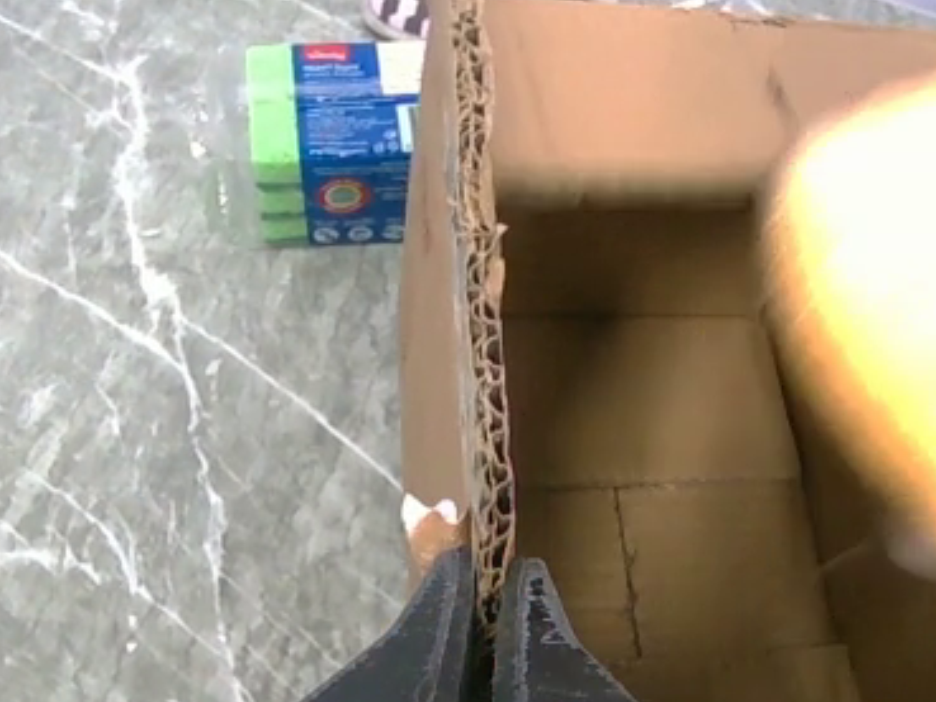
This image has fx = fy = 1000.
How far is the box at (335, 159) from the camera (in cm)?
46.5
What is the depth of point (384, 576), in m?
0.43
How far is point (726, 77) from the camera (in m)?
0.27
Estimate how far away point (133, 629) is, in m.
0.40
